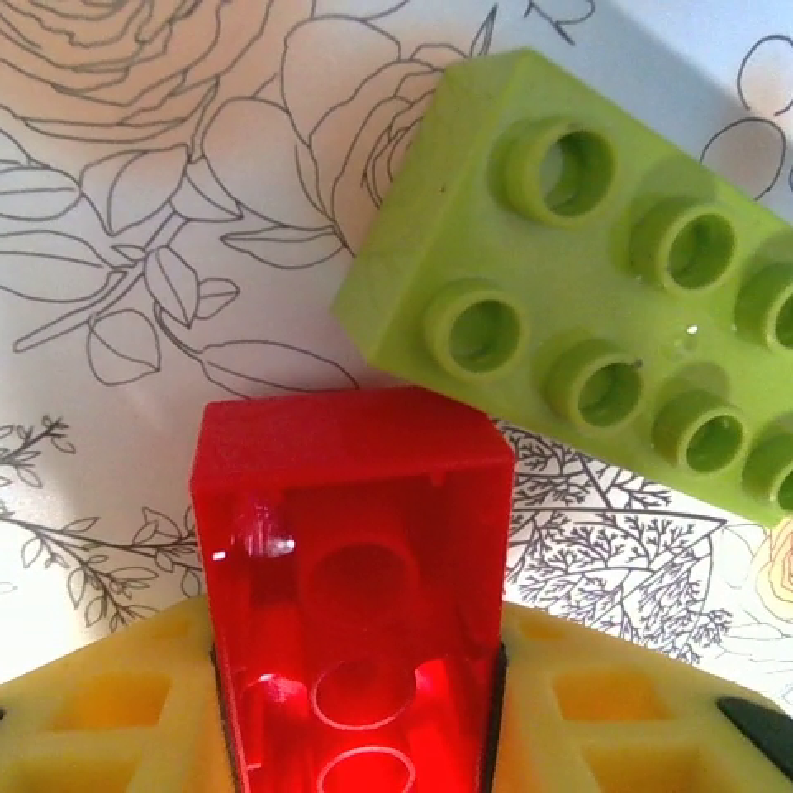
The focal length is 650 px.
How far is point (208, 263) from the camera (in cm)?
7.5
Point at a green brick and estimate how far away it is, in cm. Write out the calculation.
Location: (559, 273)
Edge pixels: (560, 439), (695, 161)
Size in pixels = √((695 - 560)² + (439 - 161)²) = 309 px
Physical size ≈ 3.1 cm
Distance from the camera = focal length × physical size / size in pixels = 650 × 3.1 / 309 = 6.5 cm
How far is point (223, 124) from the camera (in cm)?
6.9
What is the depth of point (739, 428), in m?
0.073
